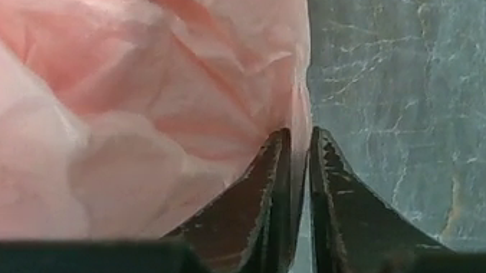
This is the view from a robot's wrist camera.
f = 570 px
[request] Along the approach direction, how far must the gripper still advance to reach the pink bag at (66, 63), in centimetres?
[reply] I'd say 3.1 cm.
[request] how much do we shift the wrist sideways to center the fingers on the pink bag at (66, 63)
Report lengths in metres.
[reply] Something like 0.072 m to the left.
